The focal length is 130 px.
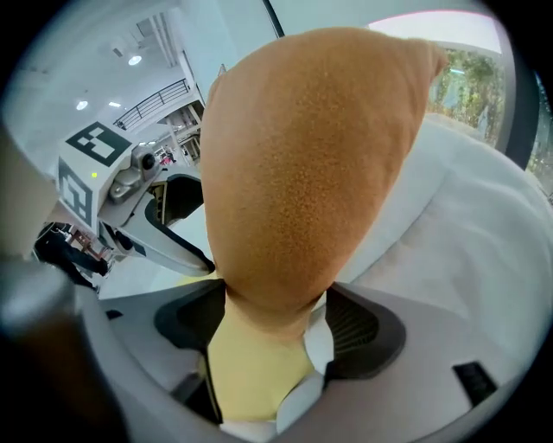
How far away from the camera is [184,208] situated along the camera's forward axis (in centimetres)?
16.6

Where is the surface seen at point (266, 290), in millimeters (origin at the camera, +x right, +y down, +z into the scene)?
(-5, 39, 66)

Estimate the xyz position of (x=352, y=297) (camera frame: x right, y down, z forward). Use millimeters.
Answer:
(38, 37, 52)

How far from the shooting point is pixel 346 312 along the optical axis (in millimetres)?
53

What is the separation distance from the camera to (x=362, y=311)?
0.139 feet

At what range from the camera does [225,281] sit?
0.079 m

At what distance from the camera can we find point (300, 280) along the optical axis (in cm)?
6.1

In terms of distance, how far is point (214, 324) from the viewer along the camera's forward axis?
0.216ft

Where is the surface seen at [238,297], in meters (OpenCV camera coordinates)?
(-0.025, 0.053, 0.079)

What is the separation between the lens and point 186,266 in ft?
0.276

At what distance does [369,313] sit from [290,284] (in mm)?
38

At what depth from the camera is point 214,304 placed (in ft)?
0.220

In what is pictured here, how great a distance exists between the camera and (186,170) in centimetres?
15.7
